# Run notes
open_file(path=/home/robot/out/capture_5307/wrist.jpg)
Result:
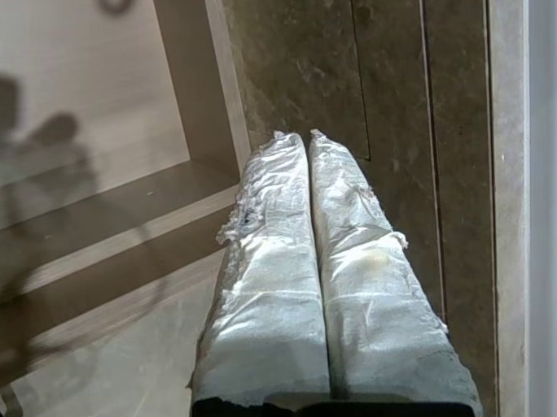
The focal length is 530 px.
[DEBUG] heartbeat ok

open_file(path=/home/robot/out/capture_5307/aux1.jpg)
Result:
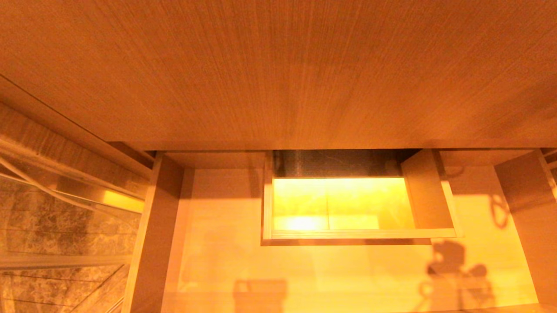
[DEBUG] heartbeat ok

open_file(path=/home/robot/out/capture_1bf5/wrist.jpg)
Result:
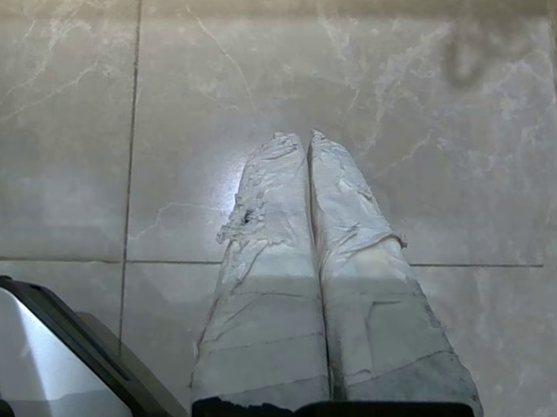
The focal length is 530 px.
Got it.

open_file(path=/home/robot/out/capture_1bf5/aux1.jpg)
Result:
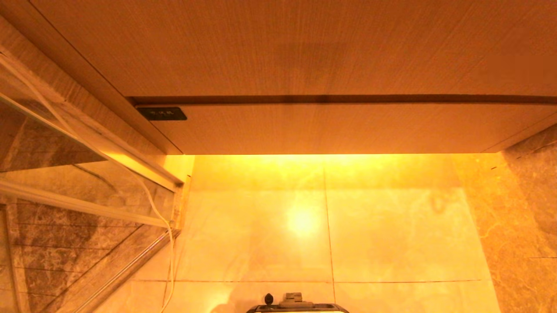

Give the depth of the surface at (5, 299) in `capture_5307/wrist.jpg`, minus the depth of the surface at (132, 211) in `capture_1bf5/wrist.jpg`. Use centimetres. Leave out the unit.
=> -23.0
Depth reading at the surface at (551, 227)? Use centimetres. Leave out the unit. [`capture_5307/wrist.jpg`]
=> 46.6
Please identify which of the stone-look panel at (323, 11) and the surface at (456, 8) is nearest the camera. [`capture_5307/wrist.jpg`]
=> surface at (456, 8)
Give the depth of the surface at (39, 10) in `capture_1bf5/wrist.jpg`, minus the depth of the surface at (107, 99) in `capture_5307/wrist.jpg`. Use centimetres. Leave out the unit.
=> 15.8
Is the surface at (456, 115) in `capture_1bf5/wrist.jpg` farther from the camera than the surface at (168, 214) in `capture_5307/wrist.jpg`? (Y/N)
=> Y
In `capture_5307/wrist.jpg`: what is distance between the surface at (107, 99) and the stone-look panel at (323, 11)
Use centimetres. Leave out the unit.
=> 23.7
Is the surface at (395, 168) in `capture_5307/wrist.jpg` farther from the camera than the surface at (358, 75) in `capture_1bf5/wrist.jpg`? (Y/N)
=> N
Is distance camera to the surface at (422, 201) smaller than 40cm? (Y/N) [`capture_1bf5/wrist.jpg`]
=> N
